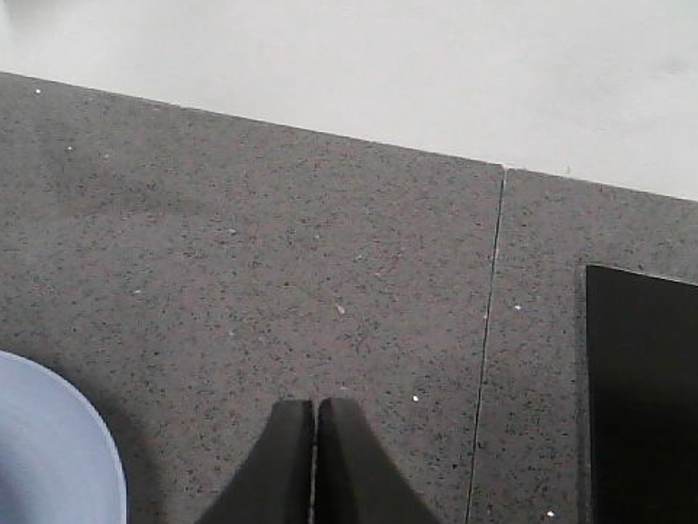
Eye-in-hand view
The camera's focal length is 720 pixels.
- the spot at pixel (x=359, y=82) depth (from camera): 563 millimeters
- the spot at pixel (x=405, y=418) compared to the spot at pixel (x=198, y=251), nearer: The spot at pixel (x=405, y=418)
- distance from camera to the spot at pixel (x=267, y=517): 79 millimeters
